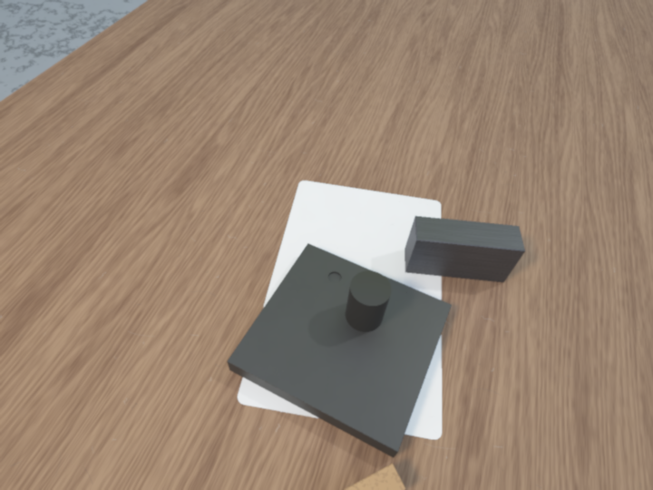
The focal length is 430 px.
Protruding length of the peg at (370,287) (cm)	6 cm
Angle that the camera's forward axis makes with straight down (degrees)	38°
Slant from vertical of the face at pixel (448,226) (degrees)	90°
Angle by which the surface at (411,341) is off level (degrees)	0°
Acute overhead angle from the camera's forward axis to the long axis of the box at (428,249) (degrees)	89°
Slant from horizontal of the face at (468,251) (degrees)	90°
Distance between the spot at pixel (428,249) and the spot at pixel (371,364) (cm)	15 cm
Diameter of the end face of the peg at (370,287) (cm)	4 cm
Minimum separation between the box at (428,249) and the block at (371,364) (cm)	3 cm
